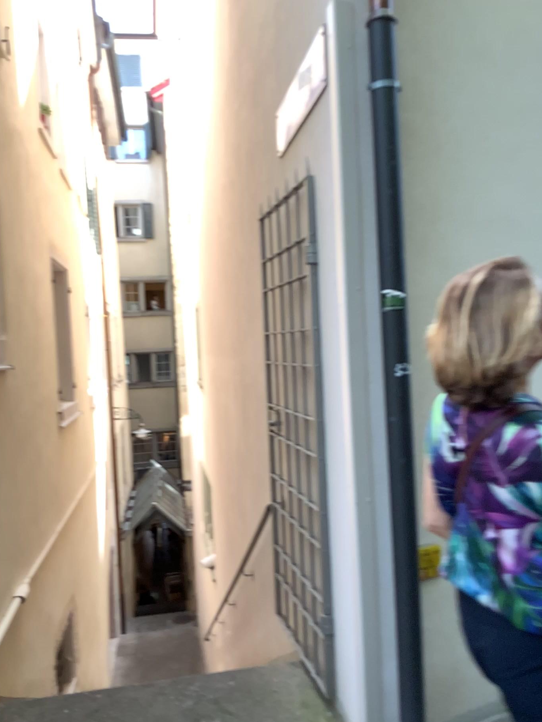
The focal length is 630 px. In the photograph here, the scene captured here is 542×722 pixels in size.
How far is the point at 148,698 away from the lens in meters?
2.60

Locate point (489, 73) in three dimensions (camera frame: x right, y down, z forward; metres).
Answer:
(0.83, -1.09, 2.39)

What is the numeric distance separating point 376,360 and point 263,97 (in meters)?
1.95

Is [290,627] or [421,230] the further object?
[290,627]

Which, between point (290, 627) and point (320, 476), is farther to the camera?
point (290, 627)

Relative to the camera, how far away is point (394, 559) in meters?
2.11

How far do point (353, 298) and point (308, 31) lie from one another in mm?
1107

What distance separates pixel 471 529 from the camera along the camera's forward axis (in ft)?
3.99

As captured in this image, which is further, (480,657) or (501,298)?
(480,657)

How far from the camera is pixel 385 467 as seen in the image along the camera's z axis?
6.92 feet

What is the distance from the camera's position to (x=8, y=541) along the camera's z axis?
13.4 feet

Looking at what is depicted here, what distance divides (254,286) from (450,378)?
2.94 metres

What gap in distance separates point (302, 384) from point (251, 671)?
1.30 meters

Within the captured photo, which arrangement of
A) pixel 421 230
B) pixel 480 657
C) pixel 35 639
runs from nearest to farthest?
pixel 480 657, pixel 421 230, pixel 35 639

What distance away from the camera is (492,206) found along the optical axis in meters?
2.41

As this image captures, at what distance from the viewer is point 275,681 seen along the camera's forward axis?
271cm

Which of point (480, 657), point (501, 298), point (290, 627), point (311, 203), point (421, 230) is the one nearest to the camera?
point (501, 298)

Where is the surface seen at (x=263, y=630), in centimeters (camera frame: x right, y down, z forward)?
(-5, 188, 435)

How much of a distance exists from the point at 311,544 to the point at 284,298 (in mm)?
1134

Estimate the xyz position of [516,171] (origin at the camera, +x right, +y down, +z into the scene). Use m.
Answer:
(0.96, -0.75, 2.47)

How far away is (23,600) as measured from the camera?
4.23 m

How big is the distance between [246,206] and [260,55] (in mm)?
939

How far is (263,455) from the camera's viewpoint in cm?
428
